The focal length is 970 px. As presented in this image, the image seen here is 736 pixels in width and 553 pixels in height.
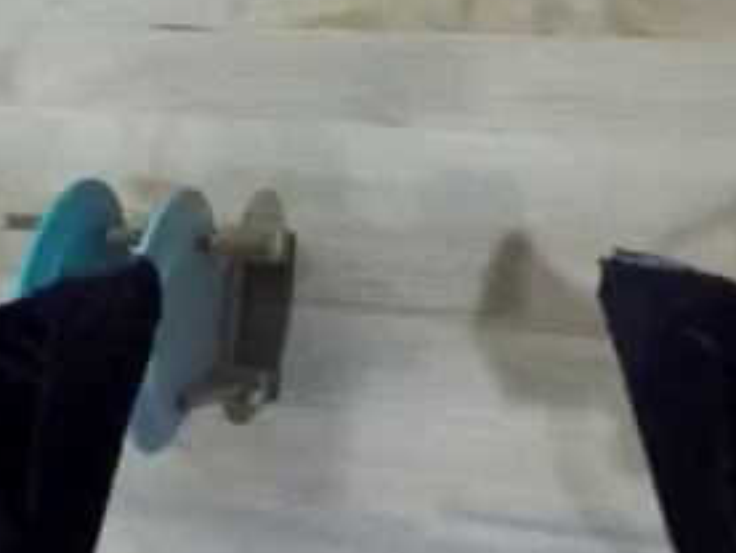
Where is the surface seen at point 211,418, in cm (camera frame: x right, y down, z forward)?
(-7.8, 7.0, 49.0)

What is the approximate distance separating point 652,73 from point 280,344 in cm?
21.6

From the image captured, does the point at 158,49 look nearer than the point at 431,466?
No

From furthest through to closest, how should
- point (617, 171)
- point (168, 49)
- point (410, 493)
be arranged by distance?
point (168, 49)
point (410, 493)
point (617, 171)

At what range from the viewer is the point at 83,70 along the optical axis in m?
0.509

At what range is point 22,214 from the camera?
0.515 metres

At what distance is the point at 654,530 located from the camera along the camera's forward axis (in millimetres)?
431

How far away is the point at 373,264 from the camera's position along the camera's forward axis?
465 mm

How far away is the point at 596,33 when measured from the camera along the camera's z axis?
1.427 ft

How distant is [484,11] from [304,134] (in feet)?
0.345

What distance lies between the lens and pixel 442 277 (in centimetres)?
45.6

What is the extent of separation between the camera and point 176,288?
0.401 metres

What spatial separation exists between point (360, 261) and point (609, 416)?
5.29 inches

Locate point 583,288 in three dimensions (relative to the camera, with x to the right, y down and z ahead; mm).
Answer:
(97, 5, 438)

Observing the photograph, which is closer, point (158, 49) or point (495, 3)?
point (495, 3)

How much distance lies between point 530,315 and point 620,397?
0.175ft

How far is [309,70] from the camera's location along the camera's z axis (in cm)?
47.4

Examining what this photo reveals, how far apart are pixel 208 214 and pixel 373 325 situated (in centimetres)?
9.7

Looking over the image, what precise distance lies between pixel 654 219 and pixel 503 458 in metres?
0.128

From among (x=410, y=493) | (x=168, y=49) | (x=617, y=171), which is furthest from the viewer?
(x=168, y=49)

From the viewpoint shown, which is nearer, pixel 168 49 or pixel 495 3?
pixel 495 3

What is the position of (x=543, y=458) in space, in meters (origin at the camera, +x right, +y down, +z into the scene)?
(0.079, 0.082, 0.444)

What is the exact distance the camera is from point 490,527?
1.481ft
